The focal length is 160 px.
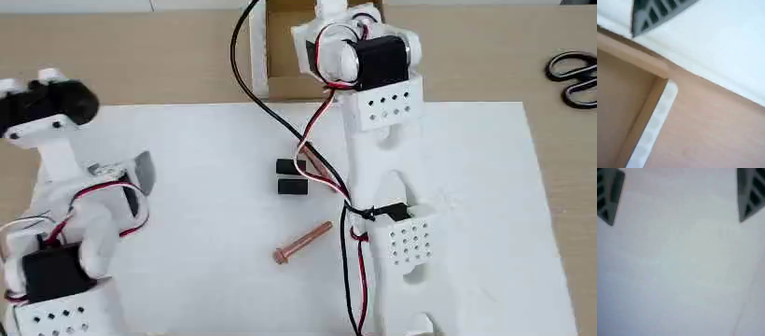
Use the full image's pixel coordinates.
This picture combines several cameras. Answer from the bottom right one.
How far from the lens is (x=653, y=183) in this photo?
1.025 feet

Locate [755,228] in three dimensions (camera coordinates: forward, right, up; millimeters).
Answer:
(301, 143, 46)

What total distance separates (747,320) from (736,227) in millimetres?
164

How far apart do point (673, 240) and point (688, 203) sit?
0.266 feet

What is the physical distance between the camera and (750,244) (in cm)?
29.4

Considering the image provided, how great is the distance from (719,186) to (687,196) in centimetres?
6.7

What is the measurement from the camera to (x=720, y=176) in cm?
31.7

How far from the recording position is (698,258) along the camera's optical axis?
0.28m

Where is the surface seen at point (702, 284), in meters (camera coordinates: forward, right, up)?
(0.270, 0.038, -0.055)

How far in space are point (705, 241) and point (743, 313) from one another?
0.14 metres

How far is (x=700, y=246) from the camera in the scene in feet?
0.95

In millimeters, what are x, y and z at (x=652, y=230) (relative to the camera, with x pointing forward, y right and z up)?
(297, -54, 40)

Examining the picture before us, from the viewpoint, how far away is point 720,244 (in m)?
0.29

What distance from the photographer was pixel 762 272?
0.28 meters

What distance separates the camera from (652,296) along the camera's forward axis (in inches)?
10.28

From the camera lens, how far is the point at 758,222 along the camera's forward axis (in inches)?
11.99

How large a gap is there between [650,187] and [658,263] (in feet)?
0.49

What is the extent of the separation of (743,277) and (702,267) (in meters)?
0.07
